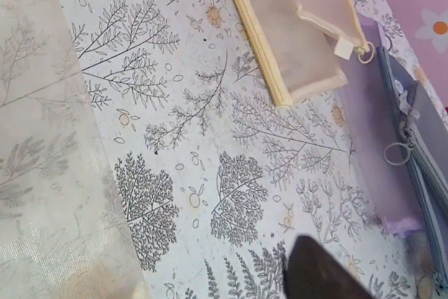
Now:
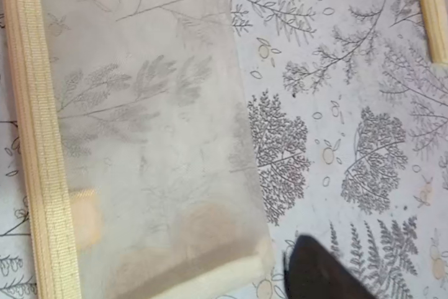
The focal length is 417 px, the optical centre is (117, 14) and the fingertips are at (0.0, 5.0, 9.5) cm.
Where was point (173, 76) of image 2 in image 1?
[42, 153]
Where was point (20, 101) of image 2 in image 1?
out of view
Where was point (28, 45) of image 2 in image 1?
out of view
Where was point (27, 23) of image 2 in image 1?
out of view
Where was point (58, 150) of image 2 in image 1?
out of view
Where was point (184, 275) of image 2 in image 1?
out of view
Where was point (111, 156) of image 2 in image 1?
out of view
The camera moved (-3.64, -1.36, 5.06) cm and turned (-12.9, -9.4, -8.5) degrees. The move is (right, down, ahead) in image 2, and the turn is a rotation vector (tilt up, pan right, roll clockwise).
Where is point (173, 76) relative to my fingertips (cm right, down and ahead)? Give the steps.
Same point in image 1: (42, 153)
Lens distortion: small
Without the rotation = (42, 153) rotated by (12.9, 9.4, 8.5) degrees = (101, 46)
Shift in x = 101 - 173 = -72 px
Pixels from centre = 101 - 117 = -16 px
Depth = (focal length * move right - pixels from centre * move ahead) / shift = (417 * (-3.64) - (-16) * 5.06) / (-72) = (-1517.88 - (-80.96)) / (-72) = -1436.92 / (-72) = 20.0 cm
Right of the camera ≈ 2.7 cm
Down from the camera ≈ 2.8 cm
From the fingertips = (right, down, depth) - fingertips = (2.7, 2.8, 20.0) - (0.0, 5.0, 9.5) = (2.7, -2.2, 10.5) cm
Would the fingertips close on that exact spot? no
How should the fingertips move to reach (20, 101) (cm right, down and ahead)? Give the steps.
Same point in image 1: out of view, so can't triangulate
Depth ≈ 16.6 cm
Right of the camera ≈ -3.9 cm
Down from the camera ≈ 3.2 cm
From the fingertips = (right, down, depth) - fingertips = (-3.9, 3.2, 16.6) - (0.0, 5.0, 9.5) = (-3.9, -1.8, 7.1) cm
Would the fingertips close on that exact spot? no
